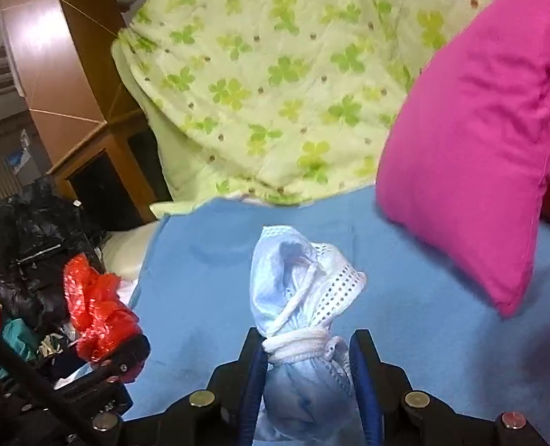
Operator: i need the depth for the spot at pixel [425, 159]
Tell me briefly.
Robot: Maybe 33.6 cm.
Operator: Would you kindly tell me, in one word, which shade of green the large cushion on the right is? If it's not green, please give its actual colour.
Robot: Pink
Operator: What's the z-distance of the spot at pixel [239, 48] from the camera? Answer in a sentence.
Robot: It's about 93.4 cm away.
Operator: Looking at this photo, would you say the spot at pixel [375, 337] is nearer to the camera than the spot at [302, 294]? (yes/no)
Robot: no
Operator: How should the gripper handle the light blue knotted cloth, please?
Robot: Grasp it gently around the knot
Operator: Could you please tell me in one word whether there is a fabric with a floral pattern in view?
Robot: Yes
